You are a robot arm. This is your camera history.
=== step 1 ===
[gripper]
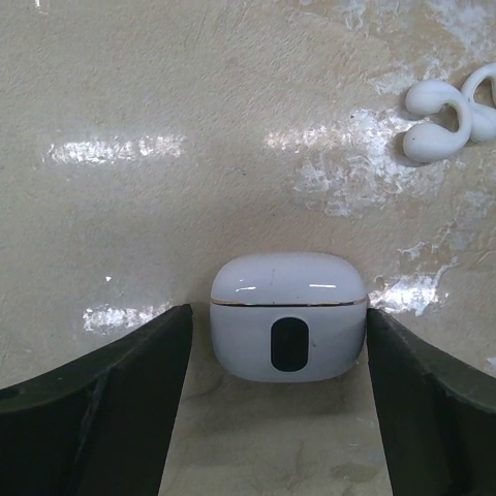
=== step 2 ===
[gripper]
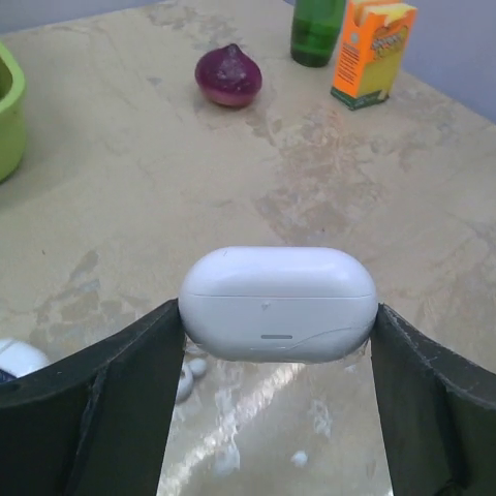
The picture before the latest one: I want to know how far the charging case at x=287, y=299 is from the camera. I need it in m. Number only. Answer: 0.129
